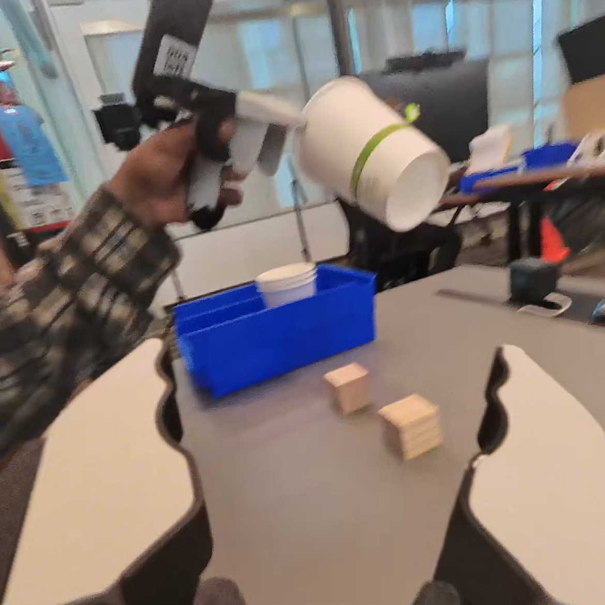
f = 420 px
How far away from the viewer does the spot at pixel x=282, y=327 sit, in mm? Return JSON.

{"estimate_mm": 588}

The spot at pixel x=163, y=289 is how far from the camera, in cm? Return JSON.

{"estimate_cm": 513.4}

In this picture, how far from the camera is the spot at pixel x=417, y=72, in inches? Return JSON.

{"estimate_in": 178.7}

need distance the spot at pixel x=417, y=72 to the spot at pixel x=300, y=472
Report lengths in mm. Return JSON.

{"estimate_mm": 4941}

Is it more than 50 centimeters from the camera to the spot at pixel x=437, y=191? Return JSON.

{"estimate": false}

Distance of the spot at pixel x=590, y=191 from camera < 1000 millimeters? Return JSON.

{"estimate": false}

